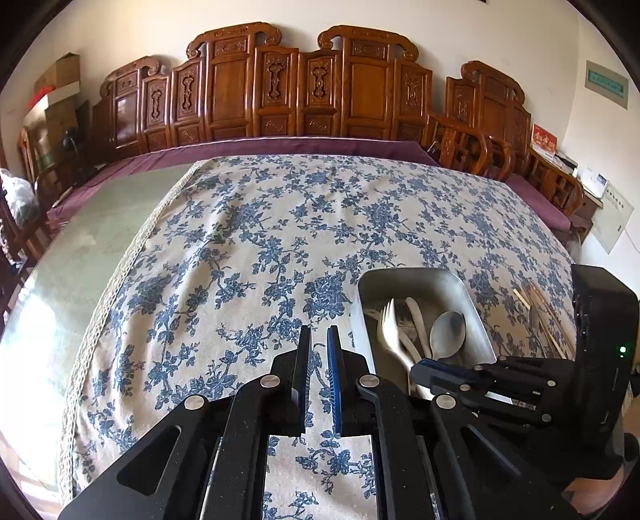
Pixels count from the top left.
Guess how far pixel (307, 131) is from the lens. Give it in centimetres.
109.2 cm, roughly.
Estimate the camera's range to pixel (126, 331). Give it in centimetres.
Approximately 22.2 cm.
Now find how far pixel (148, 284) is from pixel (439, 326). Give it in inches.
14.1 in
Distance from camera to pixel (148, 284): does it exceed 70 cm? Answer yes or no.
no
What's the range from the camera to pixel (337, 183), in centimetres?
I'd estimate 48.0 cm.
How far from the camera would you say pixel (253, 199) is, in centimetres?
42.9 cm from the camera.
